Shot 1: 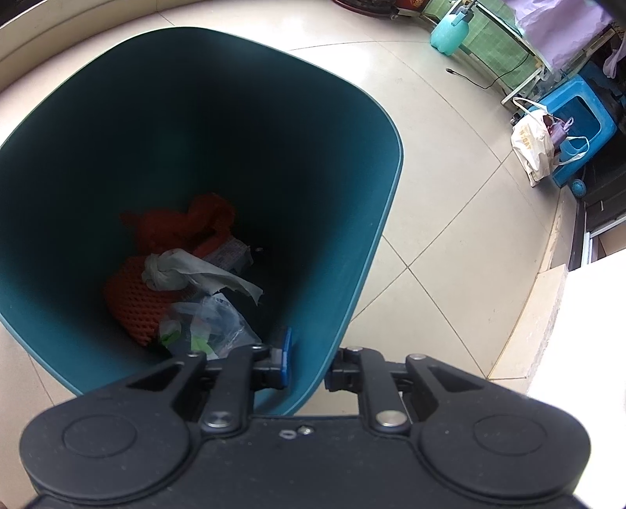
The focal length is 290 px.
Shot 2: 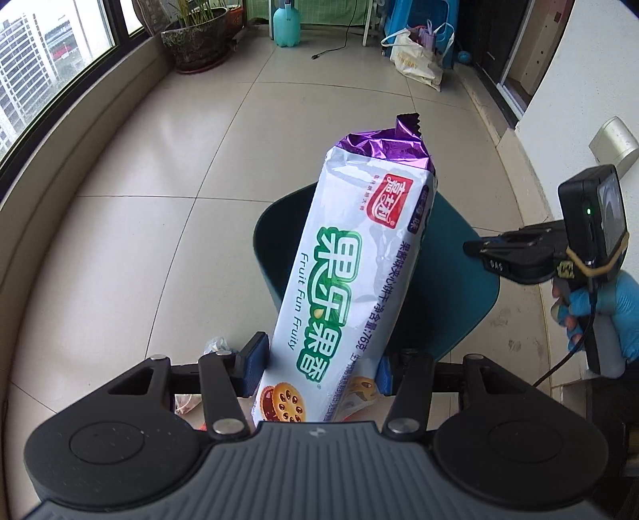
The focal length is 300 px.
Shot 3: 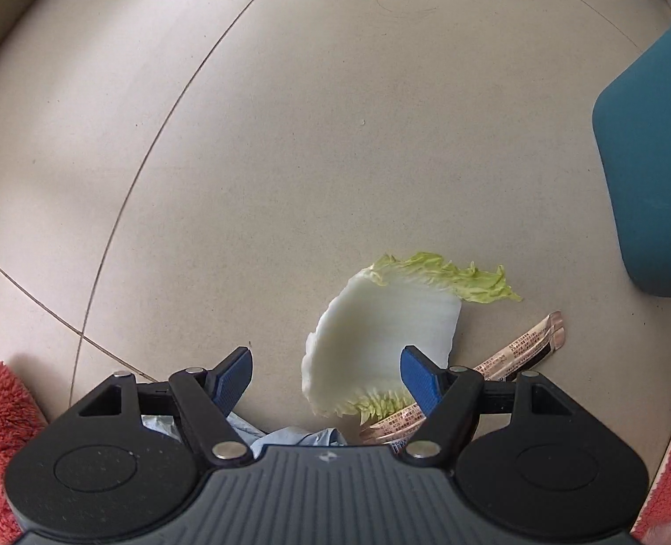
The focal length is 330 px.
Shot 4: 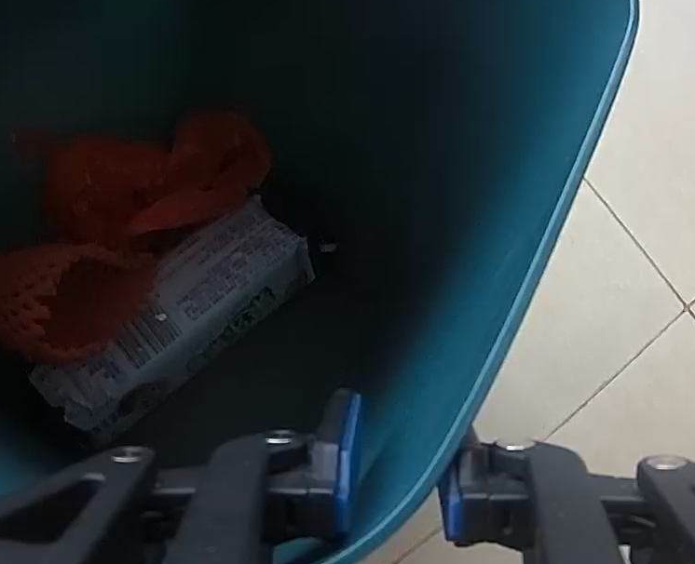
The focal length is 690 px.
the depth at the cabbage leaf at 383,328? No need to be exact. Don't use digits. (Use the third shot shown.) Eighteen centimetres.
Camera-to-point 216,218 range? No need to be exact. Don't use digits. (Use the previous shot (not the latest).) Twenty centimetres.
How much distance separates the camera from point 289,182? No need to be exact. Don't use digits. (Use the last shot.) Thirty-seven centimetres.
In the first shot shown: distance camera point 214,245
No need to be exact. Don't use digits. Thirty-five centimetres.
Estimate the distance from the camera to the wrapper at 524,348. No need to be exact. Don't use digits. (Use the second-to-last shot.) Twenty centimetres.
